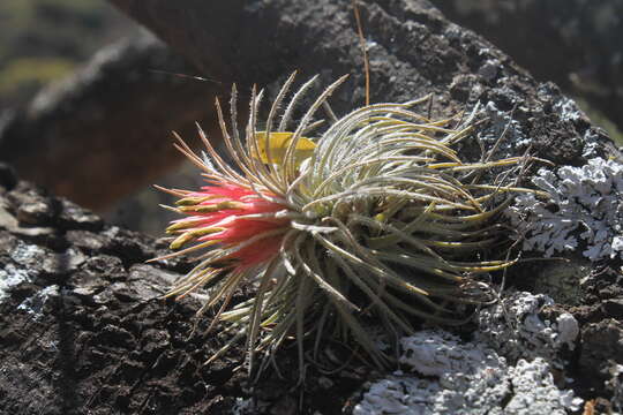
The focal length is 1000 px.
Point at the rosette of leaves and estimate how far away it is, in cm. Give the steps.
Position in the image: (337, 224)
Edges: (167, 231), (520, 189)
Size in the image = sqrt((520 - 167)^2 + (231 - 189)^2) = 355 px
True size: about 10.0 cm
Depth = focal length * true size / size in the image = 1000 * 10.0 / 355 = 28.2 cm
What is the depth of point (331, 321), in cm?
28.1
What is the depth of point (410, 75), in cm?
33.9
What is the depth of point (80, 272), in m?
0.322
